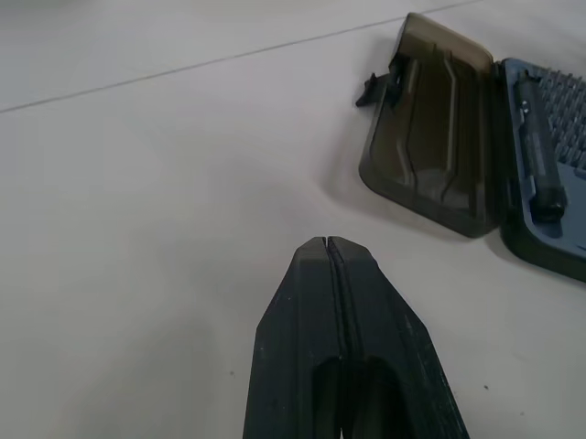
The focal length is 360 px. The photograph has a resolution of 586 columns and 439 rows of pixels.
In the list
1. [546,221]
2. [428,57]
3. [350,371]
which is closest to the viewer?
[350,371]

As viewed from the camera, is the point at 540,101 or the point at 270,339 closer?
the point at 270,339

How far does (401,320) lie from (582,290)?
0.192 meters

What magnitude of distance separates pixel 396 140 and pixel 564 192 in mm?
95

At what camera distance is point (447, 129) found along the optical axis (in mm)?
234

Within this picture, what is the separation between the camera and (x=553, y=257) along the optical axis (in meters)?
0.190

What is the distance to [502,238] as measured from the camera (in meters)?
0.207

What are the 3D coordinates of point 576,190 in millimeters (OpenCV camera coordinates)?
(171, -18, 215)

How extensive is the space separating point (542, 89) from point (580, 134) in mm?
44

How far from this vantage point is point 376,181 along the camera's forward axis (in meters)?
0.200

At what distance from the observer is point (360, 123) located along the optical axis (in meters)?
0.248

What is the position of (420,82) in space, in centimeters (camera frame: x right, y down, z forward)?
(9.2, -10.0, 25.8)

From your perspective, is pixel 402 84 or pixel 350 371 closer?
pixel 350 371

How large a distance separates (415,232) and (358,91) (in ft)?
0.421

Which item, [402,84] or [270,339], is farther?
[402,84]

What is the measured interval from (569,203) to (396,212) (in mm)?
92

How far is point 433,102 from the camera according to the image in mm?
247

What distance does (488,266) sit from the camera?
195 mm

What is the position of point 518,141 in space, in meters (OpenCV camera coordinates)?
(0.142, -0.050, 0.225)

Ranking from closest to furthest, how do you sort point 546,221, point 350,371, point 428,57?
point 350,371
point 546,221
point 428,57

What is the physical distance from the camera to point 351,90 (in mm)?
271

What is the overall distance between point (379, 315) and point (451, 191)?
16.1cm

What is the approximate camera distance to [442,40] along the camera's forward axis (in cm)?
30.2
